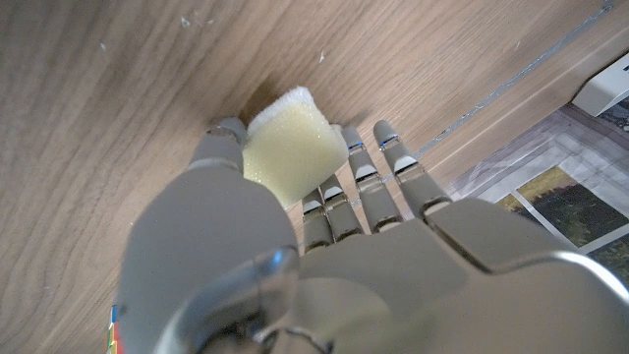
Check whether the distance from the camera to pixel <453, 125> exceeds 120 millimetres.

yes

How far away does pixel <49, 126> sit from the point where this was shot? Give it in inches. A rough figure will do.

Depth: 4 inches.

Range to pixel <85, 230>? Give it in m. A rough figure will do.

Pixel <85, 230> sits about 0.16 metres away.

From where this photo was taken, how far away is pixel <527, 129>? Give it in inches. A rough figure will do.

17 inches or so.

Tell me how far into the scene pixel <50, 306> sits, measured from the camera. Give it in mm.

It's roughly 207 millimetres from the lens.

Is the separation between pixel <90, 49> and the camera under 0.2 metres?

yes

